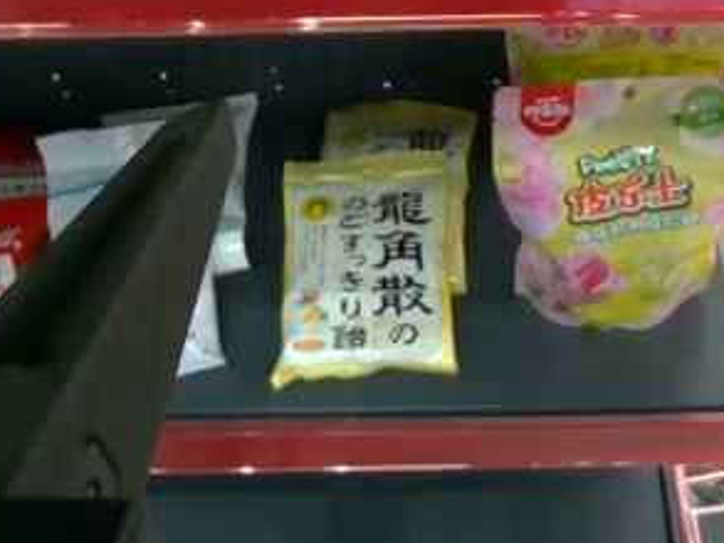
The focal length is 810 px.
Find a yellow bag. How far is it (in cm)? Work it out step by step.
Pixel: (371, 267)
Endpoints: (282, 270), (460, 270)
Span in the image = 460 - 282 = 178 px
Physical span ≈ 14.1 cm
Distance from the camera = focal length · physical span / span in the image = 810 · 14.1 / 178 = 64.2 cm
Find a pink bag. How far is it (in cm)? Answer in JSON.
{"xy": [628, 193], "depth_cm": 54.0}
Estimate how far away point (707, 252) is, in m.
0.616
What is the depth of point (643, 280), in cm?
60.4
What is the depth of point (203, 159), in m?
0.110
